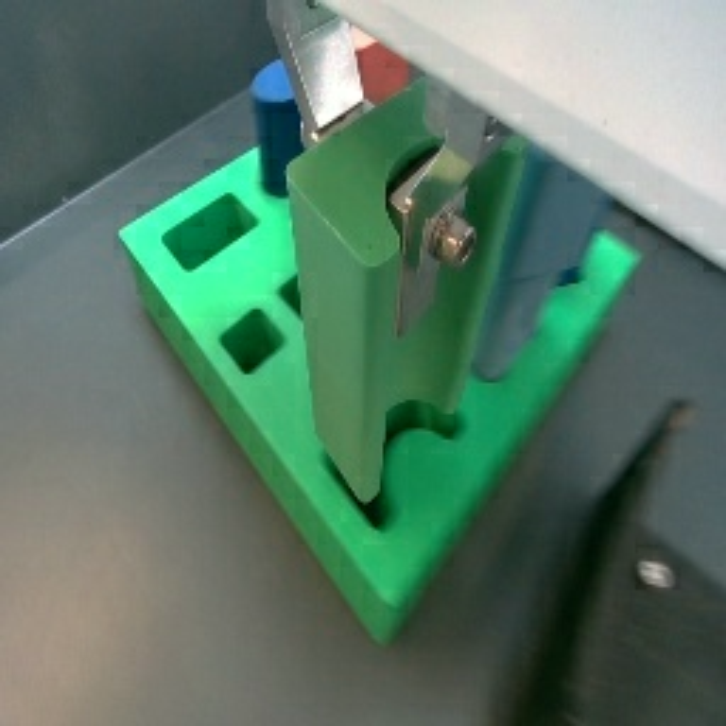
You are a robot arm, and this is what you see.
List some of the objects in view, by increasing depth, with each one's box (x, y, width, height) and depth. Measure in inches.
1. blue cylinder: [252, 60, 51, 136]; 10.3 in
2. red block: [352, 28, 59, 77]; 12.2 in

